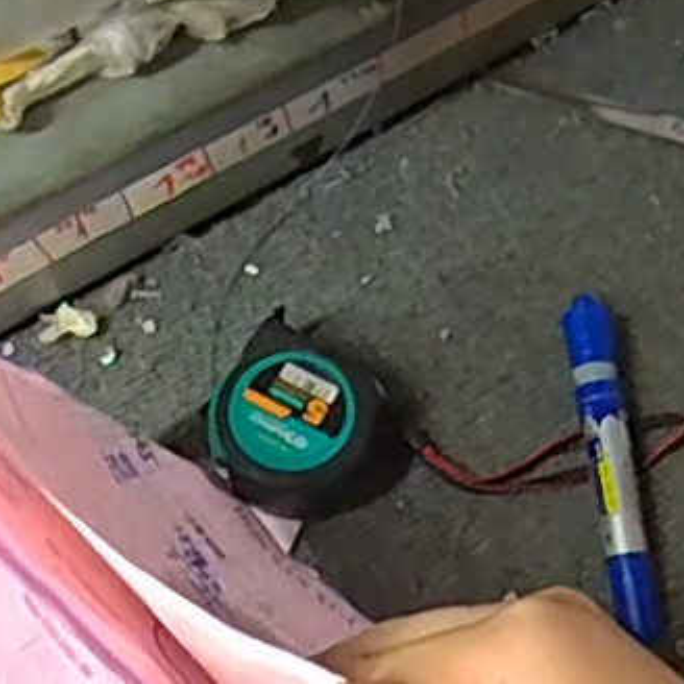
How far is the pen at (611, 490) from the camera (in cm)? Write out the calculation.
Edge pixels: (583, 293), (644, 643)
Actual size across the view ≈ 14.1 cm
Apparent size = √((644 − 583)² + (643 − 293)²) = 355 px
Focal length ≈ 1180 px
Depth = focal length × actual size ÷ apparent size = 1180 × 14.1 ÷ 355 = 46.9 cm
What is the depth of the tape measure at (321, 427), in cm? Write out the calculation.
Edge pixels: (225, 377), (389, 489)
Actual size across the view ≈ 7.7 cm
Apparent size = √((389 − 225)² + (489 − 377)²) = 199 px
Depth = focal length × actual size ÷ apparent size = 1180 × 7.7 ÷ 199 = 45.7 cm
